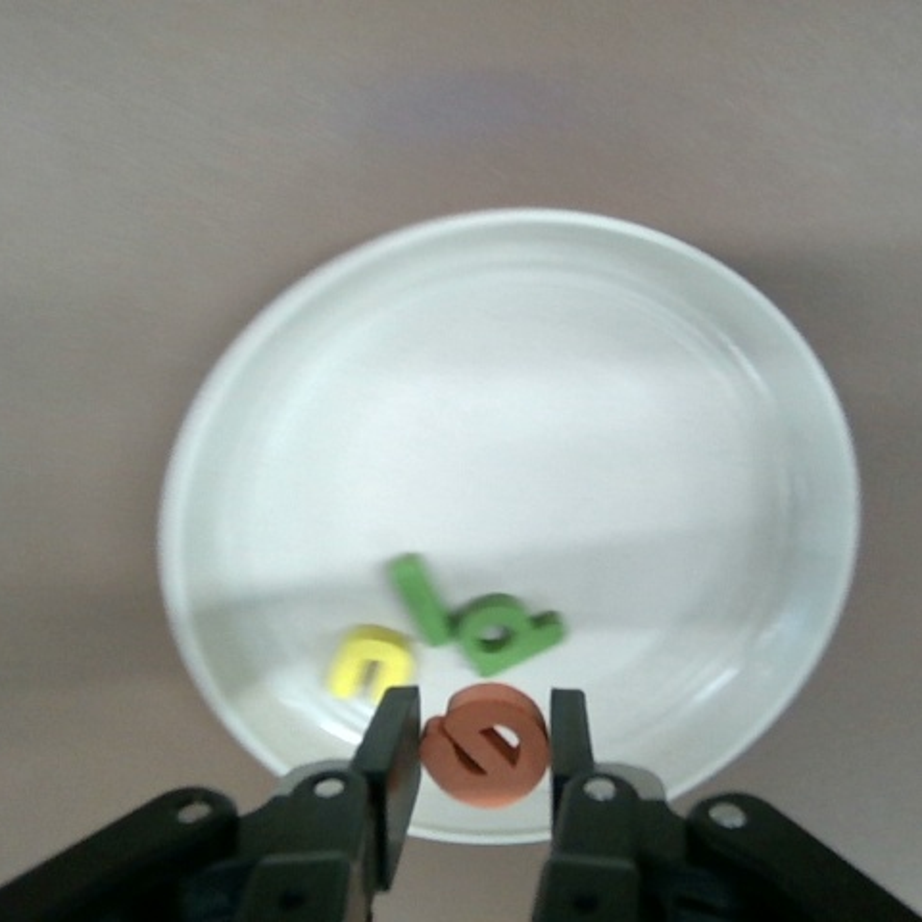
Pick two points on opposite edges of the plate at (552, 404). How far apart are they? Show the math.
True span ≈ 19.4 cm
Opposite edges: (168, 476), (857, 516)
Span in the image = √((857 − 168)² + (516 − 476)²) = 690 px
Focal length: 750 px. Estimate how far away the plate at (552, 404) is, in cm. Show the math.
Distance = focal length × true span ÷ span in the image = 750 × 19.4 ÷ 690 = 21.1 cm
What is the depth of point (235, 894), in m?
0.104
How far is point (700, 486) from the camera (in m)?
0.234
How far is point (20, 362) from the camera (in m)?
0.203
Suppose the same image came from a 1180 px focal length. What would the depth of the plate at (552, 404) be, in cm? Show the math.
Distance = focal length × true span ÷ span in the image = 1180 × 19.4 ÷ 690 = 33.2 cm
